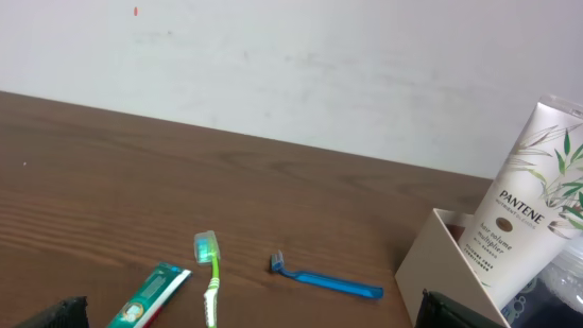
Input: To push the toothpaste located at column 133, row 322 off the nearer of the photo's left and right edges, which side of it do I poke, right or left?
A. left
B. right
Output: B
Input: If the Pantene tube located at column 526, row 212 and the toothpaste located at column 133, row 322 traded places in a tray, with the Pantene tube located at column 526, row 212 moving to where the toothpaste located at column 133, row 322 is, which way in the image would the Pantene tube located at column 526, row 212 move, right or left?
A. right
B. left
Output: B
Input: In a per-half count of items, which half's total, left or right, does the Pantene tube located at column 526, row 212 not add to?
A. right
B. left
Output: B
